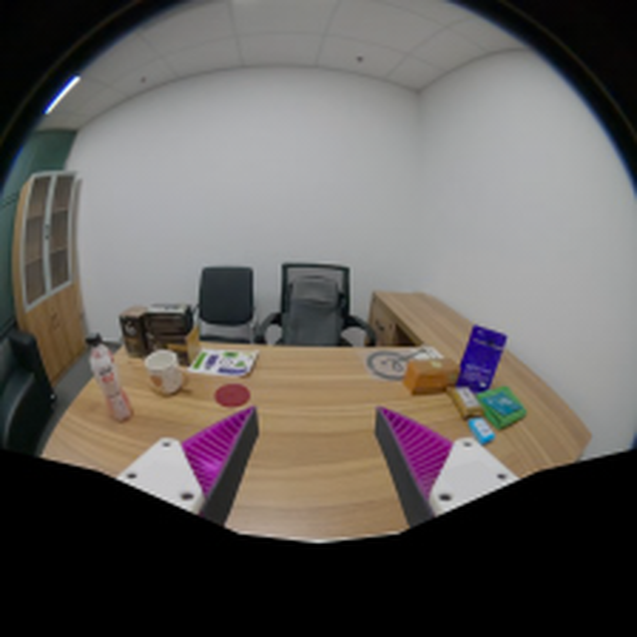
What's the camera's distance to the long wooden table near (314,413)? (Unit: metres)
Maybe 0.54 metres.

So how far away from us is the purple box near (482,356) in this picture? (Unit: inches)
I'd estimate 24 inches.

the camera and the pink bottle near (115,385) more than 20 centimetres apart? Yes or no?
yes

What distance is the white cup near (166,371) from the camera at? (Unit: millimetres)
It's roughly 492 millimetres from the lens.

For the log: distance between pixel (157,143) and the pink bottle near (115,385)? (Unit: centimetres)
Somewhere around 199 centimetres.

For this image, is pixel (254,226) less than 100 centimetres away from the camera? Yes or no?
no

